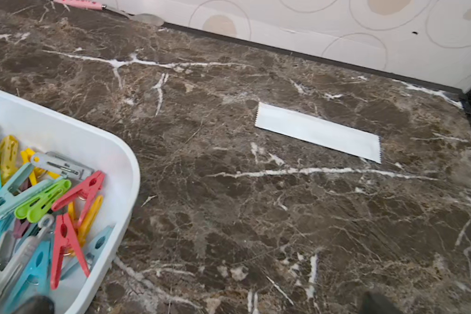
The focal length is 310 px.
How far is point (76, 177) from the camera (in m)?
0.312
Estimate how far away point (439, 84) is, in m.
0.506
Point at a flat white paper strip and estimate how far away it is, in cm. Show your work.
Pixel: (317, 131)
Opposite edges: (257, 113), (380, 149)
Apparent span = sqrt((380 - 257)**2 + (149 - 113)**2) = 128 px
True span ~ 16.0 cm
Depth = focal length * true span / apparent span = 310 * 16.0 / 128 = 38.8 cm
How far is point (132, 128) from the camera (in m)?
0.369
